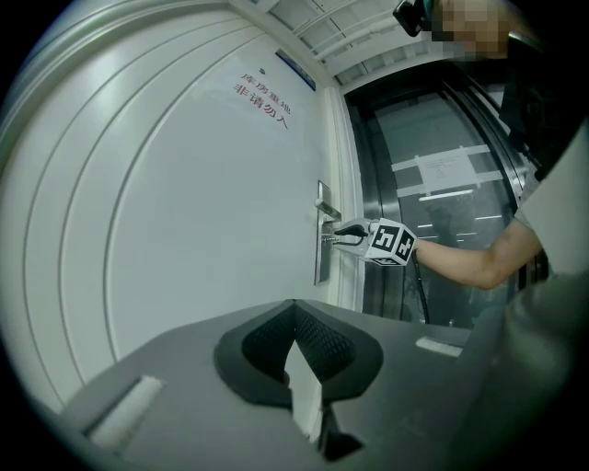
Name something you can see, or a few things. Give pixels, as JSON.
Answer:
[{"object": "glass", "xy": [441, 168]}]

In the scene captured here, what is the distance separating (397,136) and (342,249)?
37.87 inches

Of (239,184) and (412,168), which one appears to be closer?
(239,184)

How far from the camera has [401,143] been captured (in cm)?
66.6

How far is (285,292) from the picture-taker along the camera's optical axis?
12.13 inches

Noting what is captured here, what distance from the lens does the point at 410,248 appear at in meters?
0.24

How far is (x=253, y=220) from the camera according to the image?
0.26 m

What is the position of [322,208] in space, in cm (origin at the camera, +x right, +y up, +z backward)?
(7.0, 6.7, -33.5)

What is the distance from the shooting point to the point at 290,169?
34.3cm

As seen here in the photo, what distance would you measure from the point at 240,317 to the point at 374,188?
815 millimetres

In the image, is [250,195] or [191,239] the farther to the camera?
[250,195]

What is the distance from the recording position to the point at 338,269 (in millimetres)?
440

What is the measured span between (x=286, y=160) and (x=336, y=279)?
1.278 ft

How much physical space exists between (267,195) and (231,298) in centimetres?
21.5

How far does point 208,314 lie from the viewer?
0.18 meters

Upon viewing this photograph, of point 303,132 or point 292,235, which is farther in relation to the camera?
point 303,132

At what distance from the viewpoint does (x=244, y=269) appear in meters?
0.24

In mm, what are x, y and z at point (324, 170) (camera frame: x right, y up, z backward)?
(110, 235, -468)
